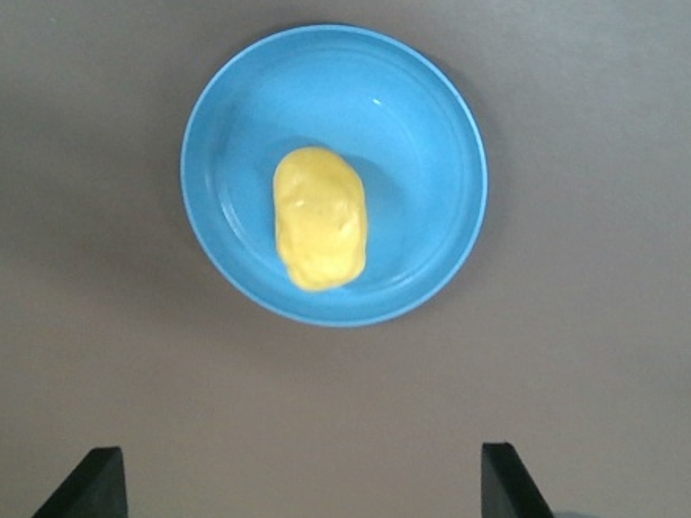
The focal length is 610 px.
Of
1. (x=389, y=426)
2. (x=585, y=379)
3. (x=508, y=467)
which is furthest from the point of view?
(x=389, y=426)

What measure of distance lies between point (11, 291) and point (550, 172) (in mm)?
418

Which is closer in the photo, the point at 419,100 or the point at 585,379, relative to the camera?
the point at 419,100

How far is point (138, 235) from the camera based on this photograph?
0.45 metres

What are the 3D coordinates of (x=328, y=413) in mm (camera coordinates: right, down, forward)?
(-14, 121, 480)

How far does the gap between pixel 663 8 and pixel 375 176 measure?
0.19 metres

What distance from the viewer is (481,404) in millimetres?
456

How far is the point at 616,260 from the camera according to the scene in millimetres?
399

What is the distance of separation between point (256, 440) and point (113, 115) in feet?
0.91

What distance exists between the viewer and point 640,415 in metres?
0.44

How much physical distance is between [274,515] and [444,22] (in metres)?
0.42

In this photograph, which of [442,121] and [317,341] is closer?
[442,121]

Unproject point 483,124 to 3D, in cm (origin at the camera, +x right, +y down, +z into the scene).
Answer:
(8.7, -8.5, 38.0)

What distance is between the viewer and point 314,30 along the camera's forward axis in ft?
1.16

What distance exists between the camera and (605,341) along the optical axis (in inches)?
16.61

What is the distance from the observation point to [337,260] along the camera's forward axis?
376 millimetres

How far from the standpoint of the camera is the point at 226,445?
50.7 centimetres

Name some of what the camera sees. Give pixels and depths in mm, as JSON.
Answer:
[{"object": "potato", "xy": [318, 216], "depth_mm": 367}]
